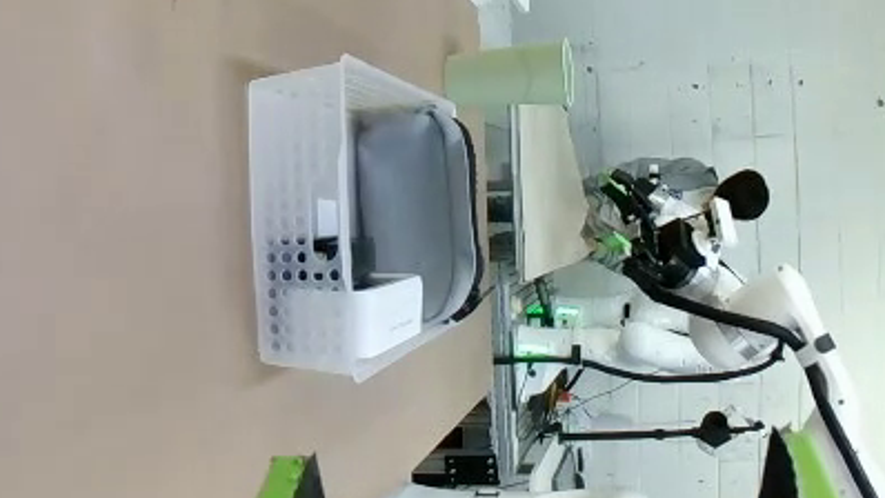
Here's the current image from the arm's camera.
A grasp on the cup requires a jaw opening of about 76 mm.
The basket appears at a camera distance of 521 mm.
The depth of the cup is 989 mm.
